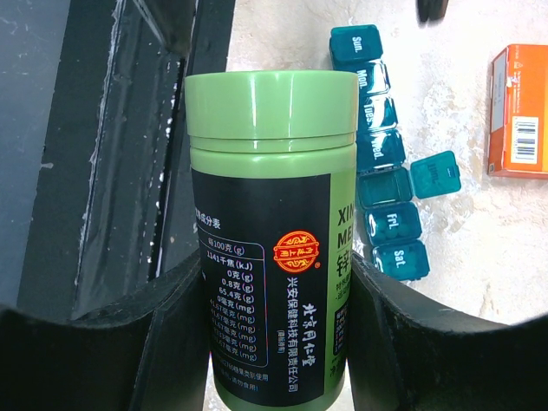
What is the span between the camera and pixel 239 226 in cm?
8.8

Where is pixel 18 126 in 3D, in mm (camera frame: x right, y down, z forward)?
(-228, -71, 307)

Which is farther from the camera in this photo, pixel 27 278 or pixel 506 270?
pixel 27 278

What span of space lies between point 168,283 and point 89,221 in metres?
0.235

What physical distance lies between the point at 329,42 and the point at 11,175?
0.296 m

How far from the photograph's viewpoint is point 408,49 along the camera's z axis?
0.942 ft

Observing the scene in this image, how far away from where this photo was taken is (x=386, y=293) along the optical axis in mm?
89

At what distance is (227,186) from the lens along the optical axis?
86 mm

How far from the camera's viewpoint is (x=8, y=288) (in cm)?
29.5

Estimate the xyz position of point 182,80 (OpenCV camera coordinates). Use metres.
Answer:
(-0.081, -0.112, 0.306)

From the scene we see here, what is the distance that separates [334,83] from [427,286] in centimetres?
23.6

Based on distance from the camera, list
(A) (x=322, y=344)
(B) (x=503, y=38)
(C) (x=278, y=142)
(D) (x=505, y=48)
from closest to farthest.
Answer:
(C) (x=278, y=142)
(A) (x=322, y=344)
(D) (x=505, y=48)
(B) (x=503, y=38)

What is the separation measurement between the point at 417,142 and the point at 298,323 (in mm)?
232

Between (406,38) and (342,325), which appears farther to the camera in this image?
(406,38)

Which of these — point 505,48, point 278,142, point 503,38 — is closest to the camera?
point 278,142

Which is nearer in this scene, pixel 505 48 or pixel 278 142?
pixel 278 142

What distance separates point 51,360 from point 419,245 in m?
0.247

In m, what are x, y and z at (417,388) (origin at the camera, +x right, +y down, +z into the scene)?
(0.027, 0.035, 0.063)

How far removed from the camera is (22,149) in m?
0.305

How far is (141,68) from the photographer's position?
1.000ft

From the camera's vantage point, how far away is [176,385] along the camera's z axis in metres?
0.086

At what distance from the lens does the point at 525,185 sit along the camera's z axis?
268 millimetres

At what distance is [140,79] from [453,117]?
27.1 centimetres
